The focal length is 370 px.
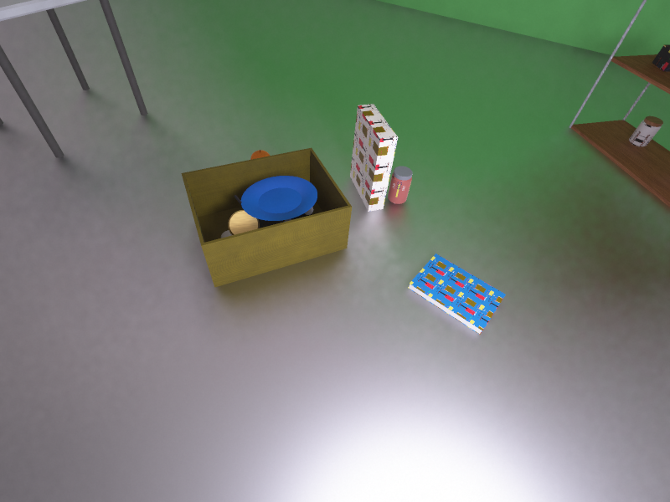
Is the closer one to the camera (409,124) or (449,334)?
(449,334)

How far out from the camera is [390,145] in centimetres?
105.4

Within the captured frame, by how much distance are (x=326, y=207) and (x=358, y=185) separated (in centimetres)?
17.9

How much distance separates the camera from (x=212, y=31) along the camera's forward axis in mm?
2237

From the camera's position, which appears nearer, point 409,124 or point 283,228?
point 283,228

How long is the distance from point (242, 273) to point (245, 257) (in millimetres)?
63

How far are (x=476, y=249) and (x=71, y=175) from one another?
139.1cm

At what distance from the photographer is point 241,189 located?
116.3 cm

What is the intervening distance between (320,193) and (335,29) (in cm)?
173.3

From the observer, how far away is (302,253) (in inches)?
41.25

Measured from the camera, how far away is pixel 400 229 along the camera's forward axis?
118.7cm

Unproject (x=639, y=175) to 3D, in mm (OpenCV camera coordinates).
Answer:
(1207, -301, 1448)

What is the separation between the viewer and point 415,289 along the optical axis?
1.02 metres

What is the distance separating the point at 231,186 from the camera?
3.733 ft

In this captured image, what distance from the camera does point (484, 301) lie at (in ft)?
3.25

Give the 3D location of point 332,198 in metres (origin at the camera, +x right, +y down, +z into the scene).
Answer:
(-0.006, -0.156, 1.091)

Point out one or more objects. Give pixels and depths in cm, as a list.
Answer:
- jar (399, 185): 120.3 cm
- can (242, 222): 101.0 cm
- plate (279, 198): 107.3 cm
- box (372, 156): 110.9 cm

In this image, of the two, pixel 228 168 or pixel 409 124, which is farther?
pixel 409 124
